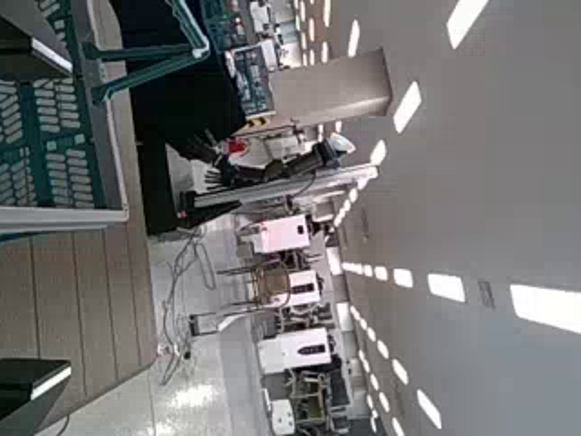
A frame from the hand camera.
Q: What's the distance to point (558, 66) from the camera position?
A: about 8.2 feet
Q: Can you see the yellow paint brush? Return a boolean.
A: false
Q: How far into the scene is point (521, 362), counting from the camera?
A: about 11.1 feet
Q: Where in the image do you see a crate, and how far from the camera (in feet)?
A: (20, 137), 1.3 feet
